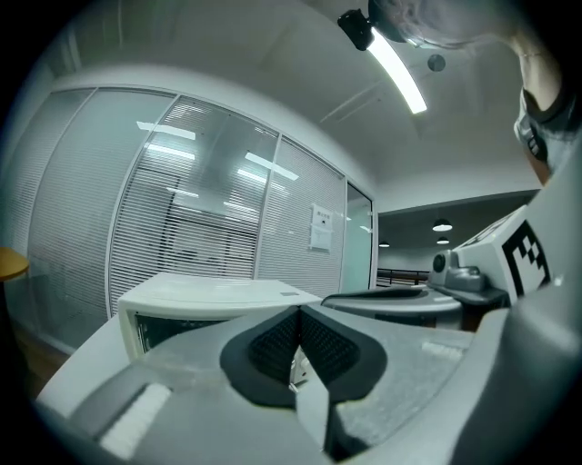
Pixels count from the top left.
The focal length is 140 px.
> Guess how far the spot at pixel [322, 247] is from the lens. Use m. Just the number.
1.421
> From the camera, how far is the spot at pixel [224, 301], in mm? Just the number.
233
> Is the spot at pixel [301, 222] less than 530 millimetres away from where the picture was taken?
No.
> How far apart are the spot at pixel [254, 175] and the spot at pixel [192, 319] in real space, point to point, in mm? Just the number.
1106
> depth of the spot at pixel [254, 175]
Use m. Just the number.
1.060
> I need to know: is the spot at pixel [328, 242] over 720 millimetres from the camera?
Yes.
